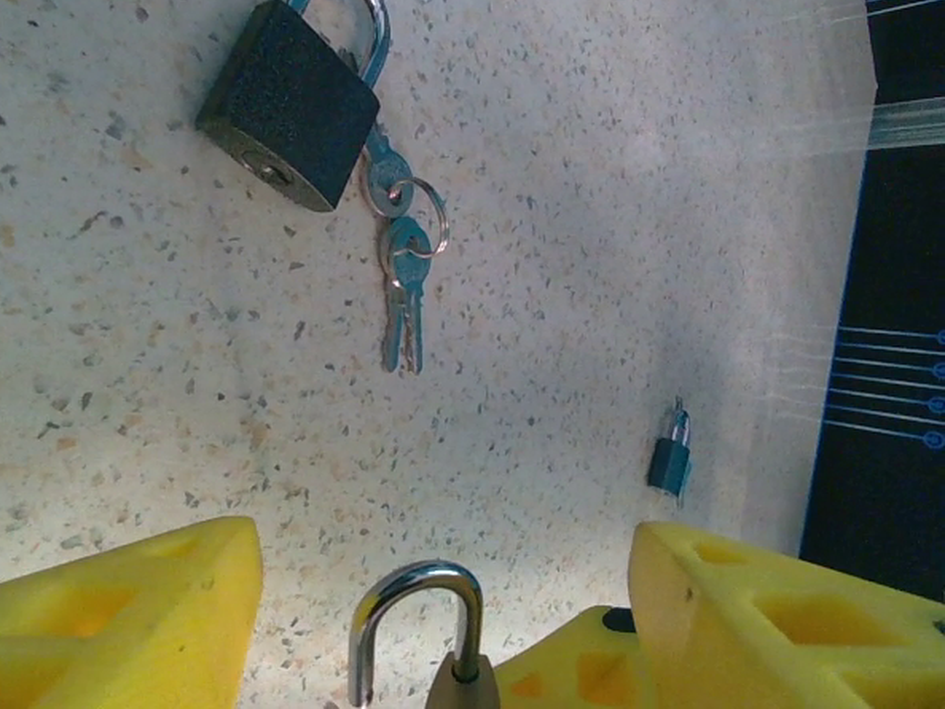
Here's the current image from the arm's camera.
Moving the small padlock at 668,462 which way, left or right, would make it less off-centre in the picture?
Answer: Left.
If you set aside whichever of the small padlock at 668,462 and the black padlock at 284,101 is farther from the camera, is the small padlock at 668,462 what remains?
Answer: No.
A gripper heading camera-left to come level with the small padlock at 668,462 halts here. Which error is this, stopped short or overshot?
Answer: Overshot.
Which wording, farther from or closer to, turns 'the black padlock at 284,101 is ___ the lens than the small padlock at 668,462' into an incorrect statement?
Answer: Farther from.
